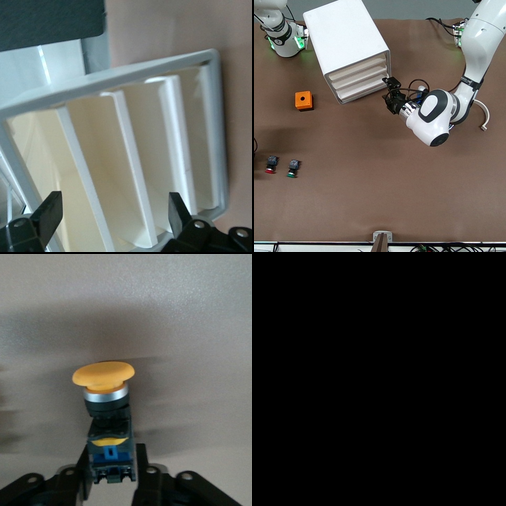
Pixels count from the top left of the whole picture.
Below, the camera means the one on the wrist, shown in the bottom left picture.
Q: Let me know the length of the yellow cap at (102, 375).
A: Probably 4.0 centimetres.
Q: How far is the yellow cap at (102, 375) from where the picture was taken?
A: It's about 12.3 centimetres away.
